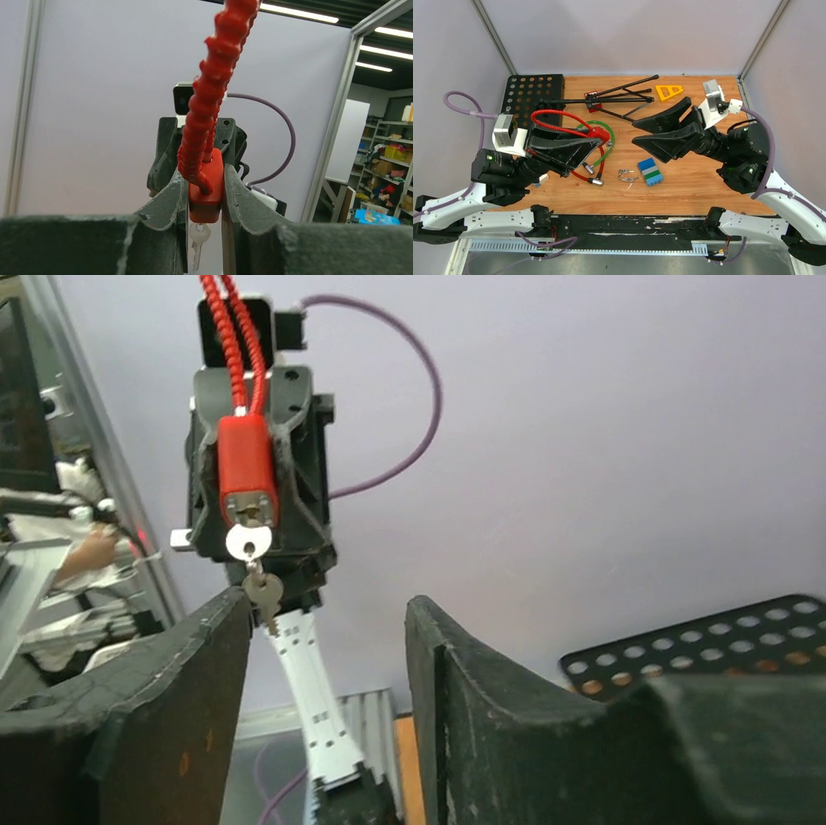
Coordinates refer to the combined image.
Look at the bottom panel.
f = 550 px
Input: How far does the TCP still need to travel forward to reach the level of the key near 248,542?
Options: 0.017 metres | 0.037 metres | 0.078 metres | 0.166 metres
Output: 0.037 metres
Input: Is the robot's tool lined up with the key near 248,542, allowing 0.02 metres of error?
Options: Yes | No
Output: No
